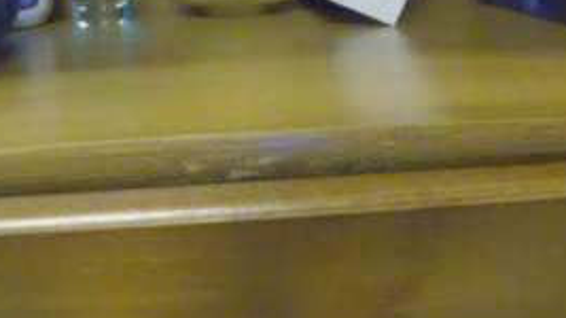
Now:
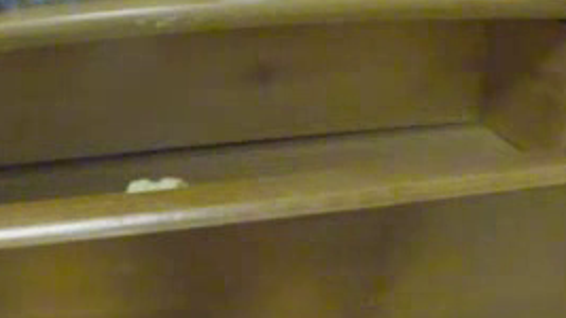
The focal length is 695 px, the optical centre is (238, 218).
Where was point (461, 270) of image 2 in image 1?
moved
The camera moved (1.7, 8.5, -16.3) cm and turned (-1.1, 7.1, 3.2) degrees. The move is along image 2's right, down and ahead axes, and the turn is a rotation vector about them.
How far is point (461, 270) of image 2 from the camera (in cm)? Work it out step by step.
Match in image 1: it moved, so can't triangulate
Depth by eye ≈ 13.1 cm
